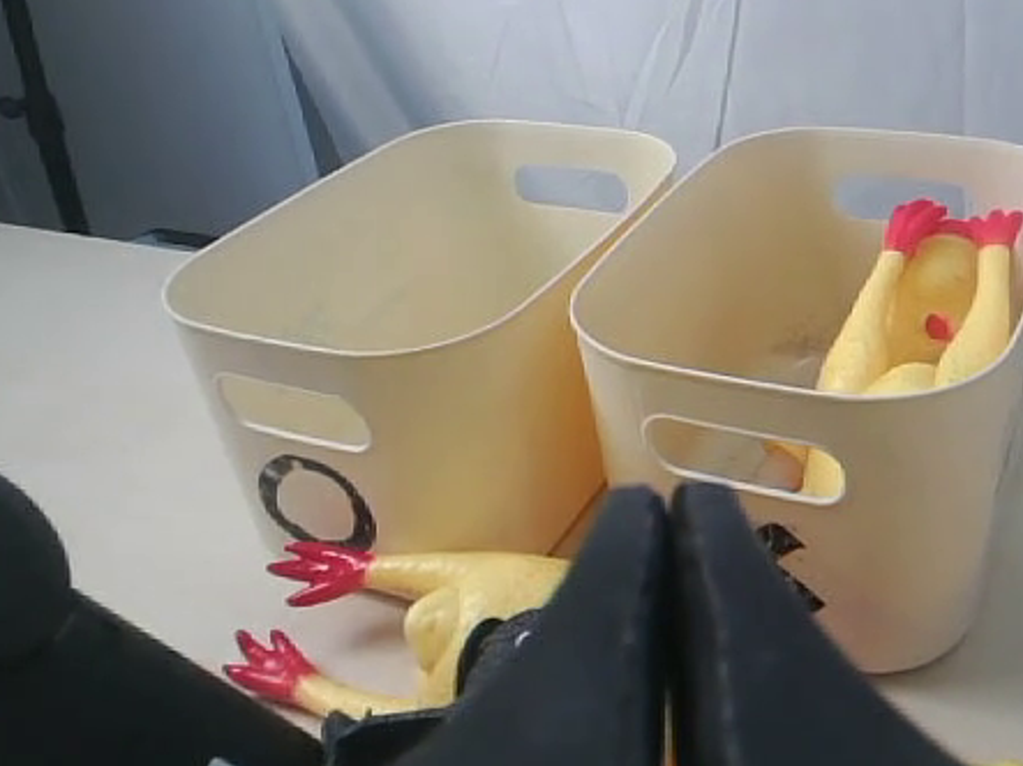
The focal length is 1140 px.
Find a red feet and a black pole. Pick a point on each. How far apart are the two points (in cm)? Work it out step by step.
Red feet: pixel (331, 571), depth ≈ 48.8 cm
Black pole: pixel (38, 104), depth ≈ 102.7 cm
Difference in the image plane ≈ 50.0 cm
Depth difference = 102.7 − 48.8 = 53.9 cm
Total distance = √(difference in the image plane² + depth difference²) = √(50.0² + 53.9²) = 73.5 cm
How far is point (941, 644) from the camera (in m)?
0.45
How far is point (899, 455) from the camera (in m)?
0.39
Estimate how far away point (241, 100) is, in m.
1.07
